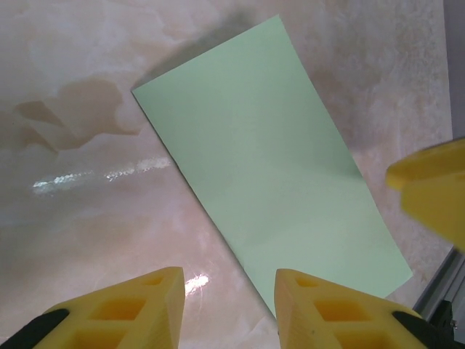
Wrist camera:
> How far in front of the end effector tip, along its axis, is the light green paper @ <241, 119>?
roughly 8.3 centimeters
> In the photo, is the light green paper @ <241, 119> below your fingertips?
no
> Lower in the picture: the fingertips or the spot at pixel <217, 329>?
the spot at pixel <217, 329>
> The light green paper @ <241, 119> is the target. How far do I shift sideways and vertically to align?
right by 0.6 centimeters / up by 3.2 centimeters
